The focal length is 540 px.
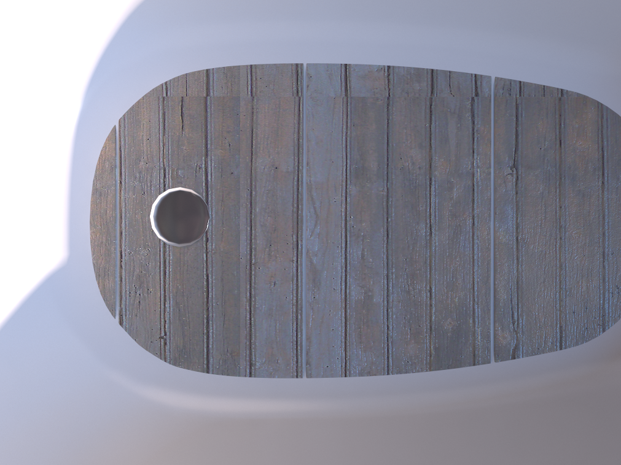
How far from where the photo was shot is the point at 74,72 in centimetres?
105

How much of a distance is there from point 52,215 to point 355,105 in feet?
2.15

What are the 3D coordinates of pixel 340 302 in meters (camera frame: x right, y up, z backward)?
(0.06, -0.14, -1.13)

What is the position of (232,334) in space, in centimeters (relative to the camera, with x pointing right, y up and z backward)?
(-16, -21, -113)

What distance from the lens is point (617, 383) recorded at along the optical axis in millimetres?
1074

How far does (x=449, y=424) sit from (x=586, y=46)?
789 millimetres

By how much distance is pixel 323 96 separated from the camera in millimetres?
1130

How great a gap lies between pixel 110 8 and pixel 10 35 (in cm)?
18

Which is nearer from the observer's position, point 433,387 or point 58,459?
point 58,459

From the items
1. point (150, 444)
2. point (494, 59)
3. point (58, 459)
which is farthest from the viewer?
point (494, 59)

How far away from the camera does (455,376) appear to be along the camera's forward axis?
1.13m

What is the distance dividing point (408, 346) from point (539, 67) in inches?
25.0

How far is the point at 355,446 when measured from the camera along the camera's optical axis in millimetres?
1015

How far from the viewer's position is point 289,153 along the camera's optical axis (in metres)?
1.13

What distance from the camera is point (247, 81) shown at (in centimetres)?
113

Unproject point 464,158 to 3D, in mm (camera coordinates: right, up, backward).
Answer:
(319, 154, -1130)

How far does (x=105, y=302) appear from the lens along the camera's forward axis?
1131 millimetres

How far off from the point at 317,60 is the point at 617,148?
2.13ft

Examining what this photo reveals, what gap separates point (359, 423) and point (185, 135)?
2.23 feet

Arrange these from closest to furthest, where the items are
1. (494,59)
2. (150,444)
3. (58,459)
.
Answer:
1. (58,459)
2. (150,444)
3. (494,59)

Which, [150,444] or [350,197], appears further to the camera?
[350,197]

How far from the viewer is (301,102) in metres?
1.13

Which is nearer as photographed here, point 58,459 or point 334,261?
point 58,459
